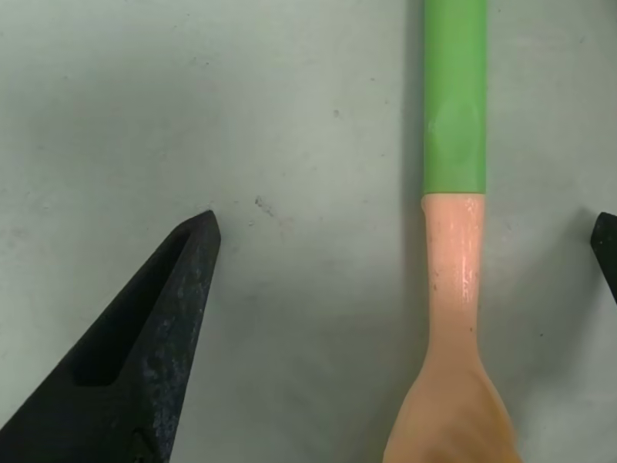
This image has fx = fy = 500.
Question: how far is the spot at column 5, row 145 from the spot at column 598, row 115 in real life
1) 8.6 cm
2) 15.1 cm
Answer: 2

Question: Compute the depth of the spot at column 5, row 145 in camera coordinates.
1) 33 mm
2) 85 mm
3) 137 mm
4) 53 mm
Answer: 3

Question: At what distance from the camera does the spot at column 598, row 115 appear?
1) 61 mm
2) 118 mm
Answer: 2

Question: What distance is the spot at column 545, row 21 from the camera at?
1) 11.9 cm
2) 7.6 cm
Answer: 1

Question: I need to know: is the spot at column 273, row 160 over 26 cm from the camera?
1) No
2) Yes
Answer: 1

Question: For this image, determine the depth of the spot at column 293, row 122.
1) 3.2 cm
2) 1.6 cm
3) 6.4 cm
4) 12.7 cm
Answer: 4

